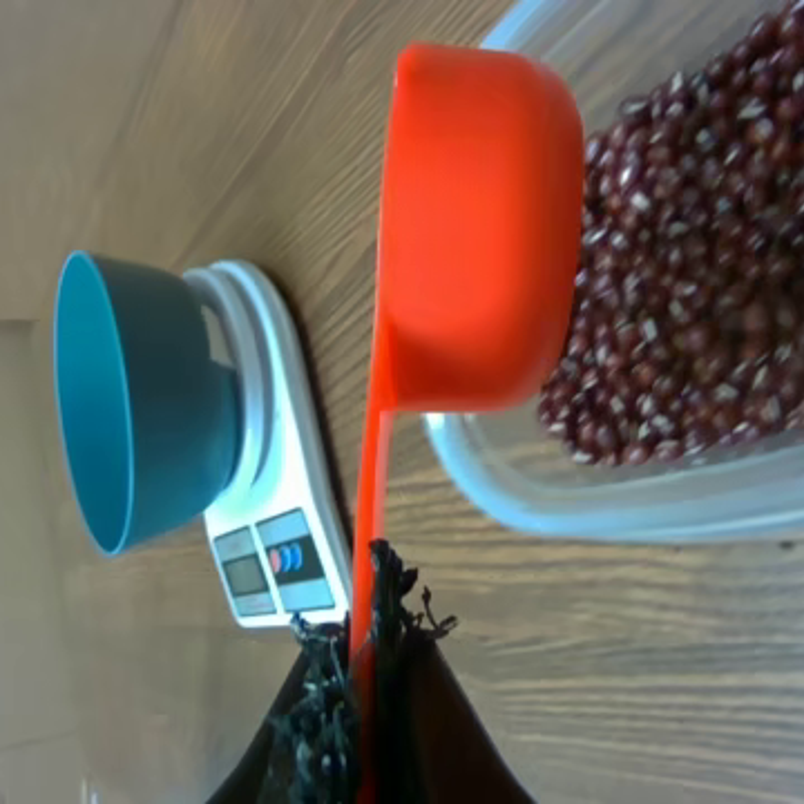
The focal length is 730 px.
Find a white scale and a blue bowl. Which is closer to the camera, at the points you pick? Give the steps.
White scale: at (271, 517), depth ~ 41.0 cm
Blue bowl: at (146, 398), depth ~ 33.4 cm
Depths: 33.4 < 41.0
Closer: blue bowl
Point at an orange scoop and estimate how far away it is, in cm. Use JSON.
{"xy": [479, 233], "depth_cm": 10.0}
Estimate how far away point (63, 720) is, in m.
1.068
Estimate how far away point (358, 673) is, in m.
0.077
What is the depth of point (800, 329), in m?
0.159
